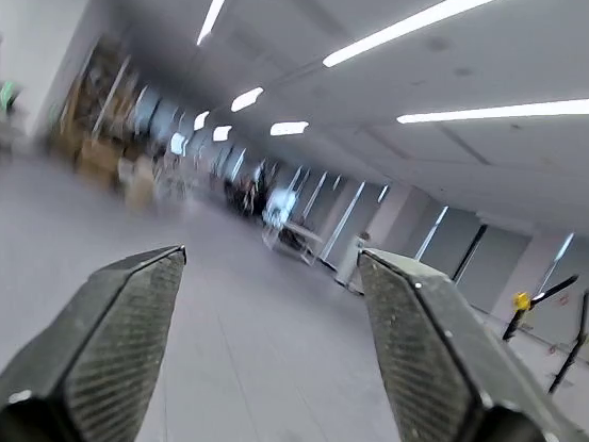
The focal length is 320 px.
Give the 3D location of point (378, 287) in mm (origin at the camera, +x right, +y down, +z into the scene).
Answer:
(22, 17, 84)

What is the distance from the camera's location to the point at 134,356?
0.223 ft

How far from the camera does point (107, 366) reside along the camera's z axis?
0.191 ft

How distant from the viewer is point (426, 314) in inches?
2.45

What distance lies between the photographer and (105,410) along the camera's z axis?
57 millimetres

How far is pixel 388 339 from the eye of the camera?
7.7 centimetres

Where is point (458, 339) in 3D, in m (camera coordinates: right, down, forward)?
(0.029, 0.021, 0.057)

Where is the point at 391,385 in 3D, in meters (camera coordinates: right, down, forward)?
(0.023, 0.039, 0.076)

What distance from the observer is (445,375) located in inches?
2.21

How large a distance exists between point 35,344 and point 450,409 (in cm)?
7.2

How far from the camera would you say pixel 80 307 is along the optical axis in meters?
0.060

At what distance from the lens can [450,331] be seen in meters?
0.059

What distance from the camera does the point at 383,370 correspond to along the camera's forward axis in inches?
3.17
